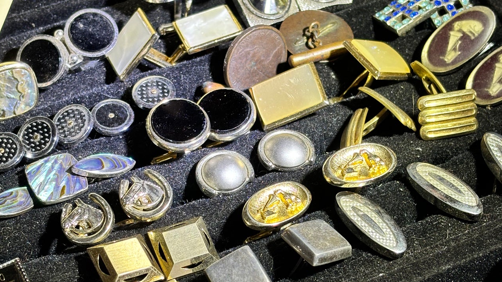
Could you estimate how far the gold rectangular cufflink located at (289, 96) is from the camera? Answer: 306 millimetres
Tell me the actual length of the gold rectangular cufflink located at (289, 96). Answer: 21 millimetres
